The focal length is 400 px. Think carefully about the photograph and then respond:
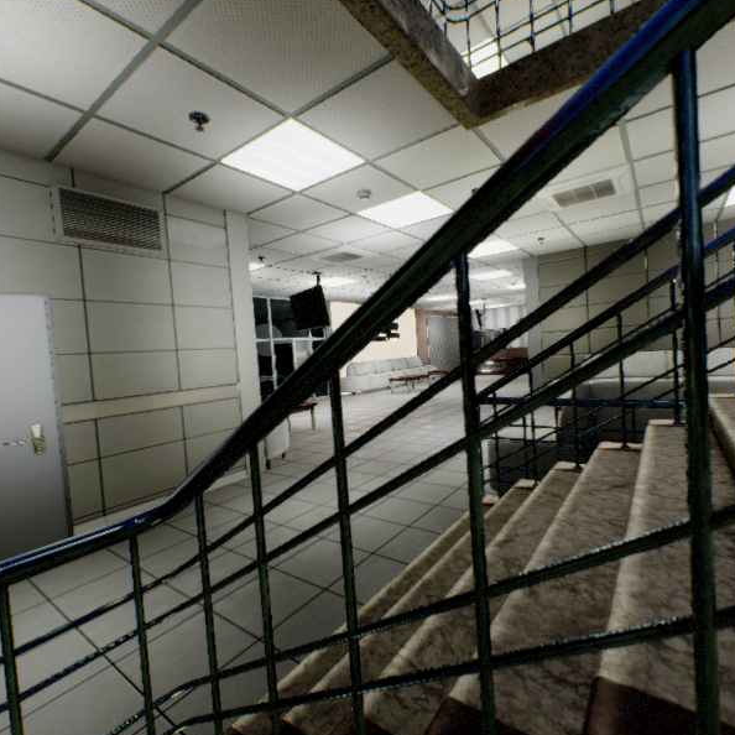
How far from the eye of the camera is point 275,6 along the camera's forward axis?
208 cm

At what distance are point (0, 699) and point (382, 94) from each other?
13.2 ft

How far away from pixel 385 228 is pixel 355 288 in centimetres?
546

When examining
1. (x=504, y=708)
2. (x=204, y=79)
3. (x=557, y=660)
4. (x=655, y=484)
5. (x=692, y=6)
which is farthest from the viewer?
(x=204, y=79)

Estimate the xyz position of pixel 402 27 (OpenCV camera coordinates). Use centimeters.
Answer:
(19, -186, 217)

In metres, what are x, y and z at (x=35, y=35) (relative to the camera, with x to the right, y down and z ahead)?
(-1.80, -1.80, 2.16)

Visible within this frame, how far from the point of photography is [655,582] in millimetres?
912

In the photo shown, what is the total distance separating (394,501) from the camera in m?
3.82

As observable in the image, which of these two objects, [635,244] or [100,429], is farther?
[100,429]

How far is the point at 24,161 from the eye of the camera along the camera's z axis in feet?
11.0

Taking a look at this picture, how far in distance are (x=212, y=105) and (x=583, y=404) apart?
350cm

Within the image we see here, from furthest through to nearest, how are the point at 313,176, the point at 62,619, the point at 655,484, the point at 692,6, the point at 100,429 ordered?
the point at 313,176 → the point at 100,429 → the point at 62,619 → the point at 655,484 → the point at 692,6

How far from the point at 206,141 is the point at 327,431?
17.5 feet

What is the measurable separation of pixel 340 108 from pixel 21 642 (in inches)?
154

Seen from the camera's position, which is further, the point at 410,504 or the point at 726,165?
the point at 726,165

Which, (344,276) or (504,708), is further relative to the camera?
(344,276)

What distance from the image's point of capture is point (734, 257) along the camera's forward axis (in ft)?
7.33

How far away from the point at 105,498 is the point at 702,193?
4.57m

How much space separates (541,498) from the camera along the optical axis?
2.33 meters

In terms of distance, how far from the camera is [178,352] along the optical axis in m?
4.34

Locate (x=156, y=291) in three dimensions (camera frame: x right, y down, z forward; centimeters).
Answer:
(-221, -80, 417)

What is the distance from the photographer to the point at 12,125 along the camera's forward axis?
293 centimetres

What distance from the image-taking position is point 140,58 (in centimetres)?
239
